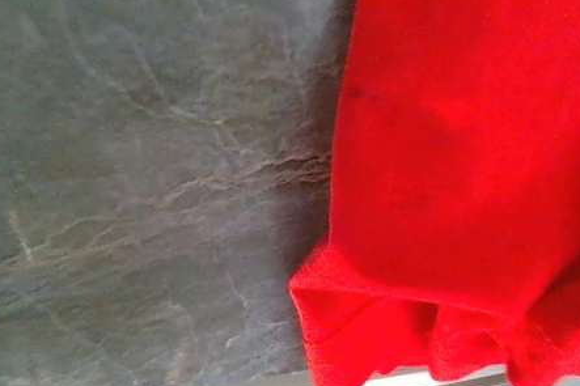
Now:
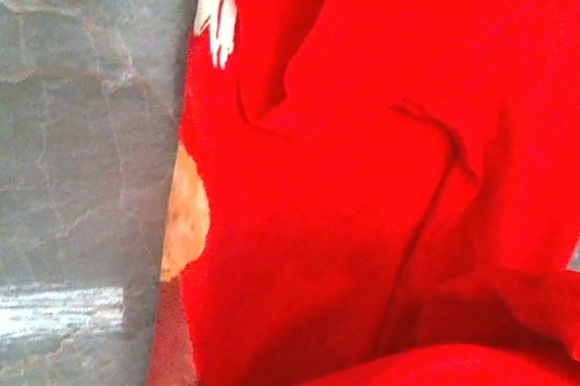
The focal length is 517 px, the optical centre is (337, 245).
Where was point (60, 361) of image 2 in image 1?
out of view
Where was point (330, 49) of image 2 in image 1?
out of view
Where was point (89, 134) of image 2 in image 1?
out of view
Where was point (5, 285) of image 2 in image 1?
out of view
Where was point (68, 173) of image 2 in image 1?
out of view
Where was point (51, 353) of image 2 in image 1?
out of view
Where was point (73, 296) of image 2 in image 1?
out of view
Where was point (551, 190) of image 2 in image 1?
out of view
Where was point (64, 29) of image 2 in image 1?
out of view
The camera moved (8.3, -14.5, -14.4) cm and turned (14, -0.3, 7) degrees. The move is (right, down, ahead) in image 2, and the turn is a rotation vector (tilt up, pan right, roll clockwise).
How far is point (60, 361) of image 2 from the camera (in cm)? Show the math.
Match in image 1: out of view, so can't triangulate
Depth ≈ 18.5 cm
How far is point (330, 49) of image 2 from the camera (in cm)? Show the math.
Match in image 1: out of view, so can't triangulate
Depth ≈ 17.0 cm
